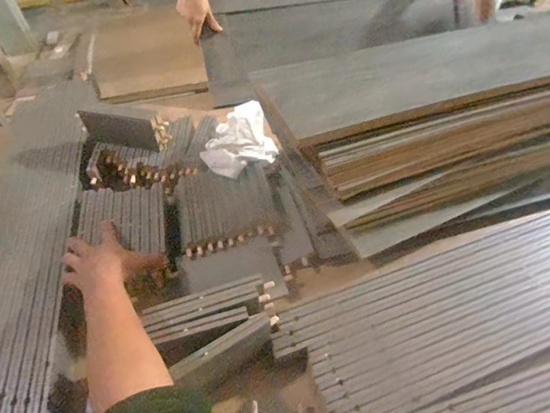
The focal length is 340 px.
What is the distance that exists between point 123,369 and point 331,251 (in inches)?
13.52

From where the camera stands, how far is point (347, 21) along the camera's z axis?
908 millimetres

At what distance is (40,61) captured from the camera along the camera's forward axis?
2223 millimetres

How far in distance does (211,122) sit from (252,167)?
0.569 ft

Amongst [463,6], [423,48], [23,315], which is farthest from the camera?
[463,6]

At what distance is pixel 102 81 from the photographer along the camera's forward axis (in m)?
1.901

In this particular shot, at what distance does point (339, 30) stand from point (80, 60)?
2.127 metres

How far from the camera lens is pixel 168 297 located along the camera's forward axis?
1.596 ft

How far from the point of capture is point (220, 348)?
378 mm

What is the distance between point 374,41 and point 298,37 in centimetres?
20.4

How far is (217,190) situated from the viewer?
1.962 ft

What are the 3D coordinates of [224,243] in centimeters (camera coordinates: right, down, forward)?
(-8.4, 6.1, 54.5)

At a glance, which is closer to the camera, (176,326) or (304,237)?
(176,326)

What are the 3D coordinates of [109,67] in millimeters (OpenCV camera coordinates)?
(-957, -800, 1910)

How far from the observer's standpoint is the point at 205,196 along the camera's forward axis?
1.940 feet

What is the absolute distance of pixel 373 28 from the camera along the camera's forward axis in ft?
2.990

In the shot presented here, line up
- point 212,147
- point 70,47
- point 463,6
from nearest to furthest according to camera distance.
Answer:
1. point 212,147
2. point 463,6
3. point 70,47

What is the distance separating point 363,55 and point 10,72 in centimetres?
218.7

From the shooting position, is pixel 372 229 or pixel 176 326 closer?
pixel 176 326

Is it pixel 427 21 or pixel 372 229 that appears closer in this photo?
pixel 372 229

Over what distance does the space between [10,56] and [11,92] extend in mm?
376

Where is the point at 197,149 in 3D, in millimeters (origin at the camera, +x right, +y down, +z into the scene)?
(-155, -111, 657)

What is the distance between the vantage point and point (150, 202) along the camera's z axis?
57.3cm
